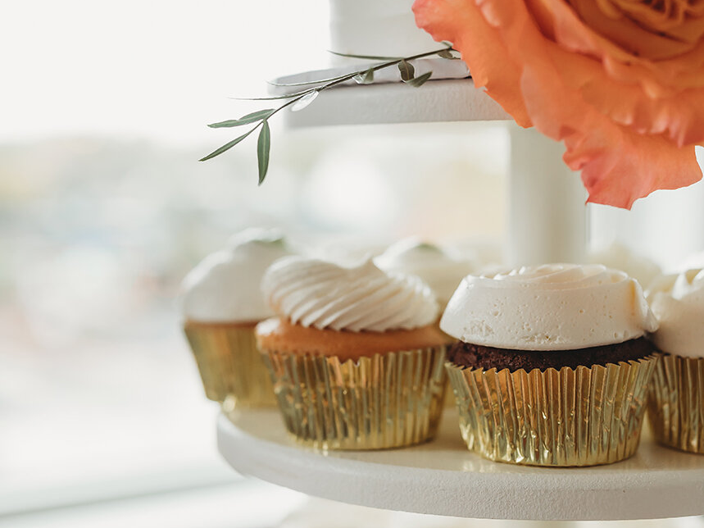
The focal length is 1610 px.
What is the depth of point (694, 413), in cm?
56.2
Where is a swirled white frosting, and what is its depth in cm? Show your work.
Location: (547, 309)
Endpoints: (443, 311), (645, 307)
Apparent span = sqrt((645 - 443)^2 + (311 - 307)^2) = 202 px
Real span ≈ 6.8 cm
Depth = focal length * real span / apparent span = 1610 * 6.8 / 202 = 54.2 cm
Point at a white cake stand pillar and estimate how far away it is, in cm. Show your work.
Location: (543, 202)
Endpoints: (532, 129), (551, 261)
Apparent span = sqrt((551 - 532)^2 + (261 - 129)^2) = 133 px
Real span ≈ 5.1 cm
Depth = focal length * real span / apparent span = 1610 * 5.1 / 133 = 61.7 cm
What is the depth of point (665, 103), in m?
0.454
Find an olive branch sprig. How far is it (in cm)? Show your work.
Location: (312, 93)
Endpoints: (199, 161), (447, 43)
Apparent span = sqrt((447 - 199)^2 + (161 - 43)^2) = 275 px
Real span ≈ 8.8 cm
Depth = focal length * real span / apparent span = 1610 * 8.8 / 275 = 51.5 cm
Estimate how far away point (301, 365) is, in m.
0.589
